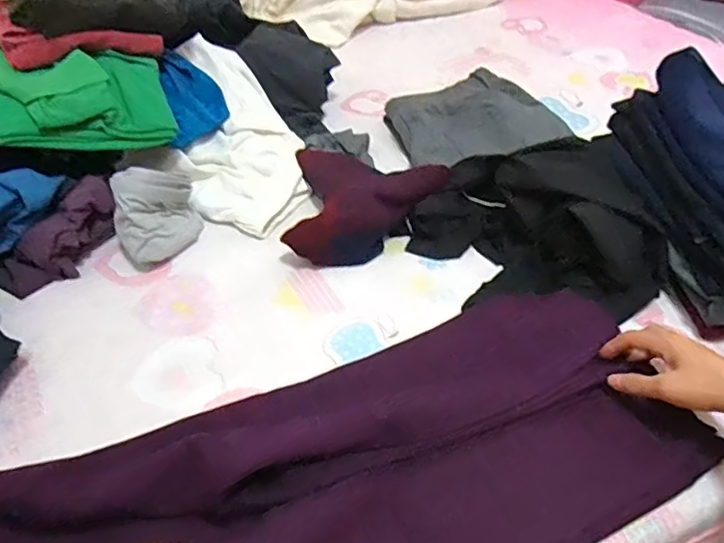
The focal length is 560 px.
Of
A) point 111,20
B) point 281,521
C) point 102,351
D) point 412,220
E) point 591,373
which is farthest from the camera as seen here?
point 111,20

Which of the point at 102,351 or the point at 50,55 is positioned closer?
the point at 102,351

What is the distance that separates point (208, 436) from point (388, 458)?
0.523ft

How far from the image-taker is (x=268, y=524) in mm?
451

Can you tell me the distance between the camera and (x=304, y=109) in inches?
37.51

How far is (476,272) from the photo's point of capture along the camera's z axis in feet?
2.247

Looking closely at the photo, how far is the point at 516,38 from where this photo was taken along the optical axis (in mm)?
1207

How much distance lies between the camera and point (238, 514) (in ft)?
1.489

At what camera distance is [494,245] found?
711 millimetres

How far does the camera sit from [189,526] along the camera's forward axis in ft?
1.453

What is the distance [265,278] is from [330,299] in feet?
0.311

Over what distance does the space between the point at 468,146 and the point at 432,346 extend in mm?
359

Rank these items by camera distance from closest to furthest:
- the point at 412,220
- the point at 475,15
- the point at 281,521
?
the point at 281,521 → the point at 412,220 → the point at 475,15

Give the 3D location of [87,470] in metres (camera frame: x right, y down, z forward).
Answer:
(-0.235, 0.170, 0.480)

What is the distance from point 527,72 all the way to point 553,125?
29.1cm

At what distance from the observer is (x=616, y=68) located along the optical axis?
3.542ft

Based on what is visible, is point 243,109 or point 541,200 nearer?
point 541,200

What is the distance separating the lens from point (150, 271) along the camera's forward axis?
0.731m

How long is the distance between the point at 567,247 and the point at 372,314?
0.773 feet

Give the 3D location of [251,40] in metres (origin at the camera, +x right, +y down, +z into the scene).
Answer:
(-0.190, -0.398, 0.968)

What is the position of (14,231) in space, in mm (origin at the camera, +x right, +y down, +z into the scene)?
(-441, -51, 712)

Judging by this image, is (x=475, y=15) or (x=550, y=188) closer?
(x=550, y=188)

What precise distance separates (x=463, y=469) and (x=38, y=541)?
353mm
